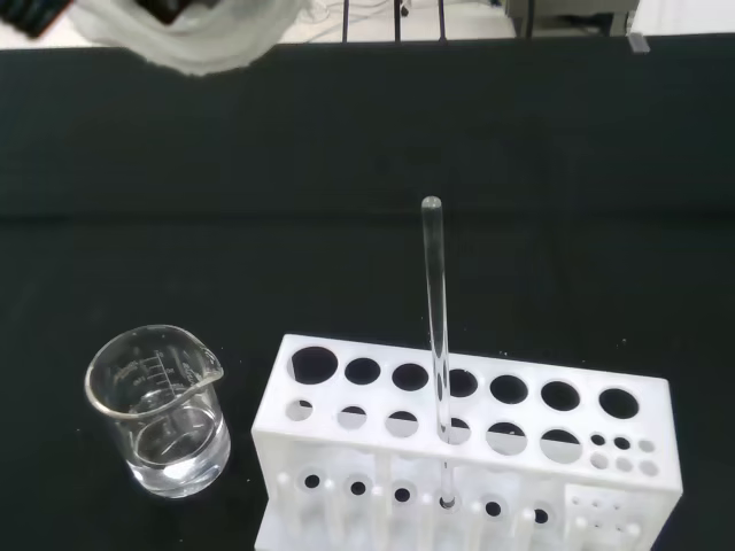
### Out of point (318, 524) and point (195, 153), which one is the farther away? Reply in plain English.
Point (195, 153) is further away.

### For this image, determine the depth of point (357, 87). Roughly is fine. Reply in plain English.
Estimated at 80 centimetres.

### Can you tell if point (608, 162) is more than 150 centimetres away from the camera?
No.

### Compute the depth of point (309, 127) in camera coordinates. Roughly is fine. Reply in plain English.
Around 75 centimetres.

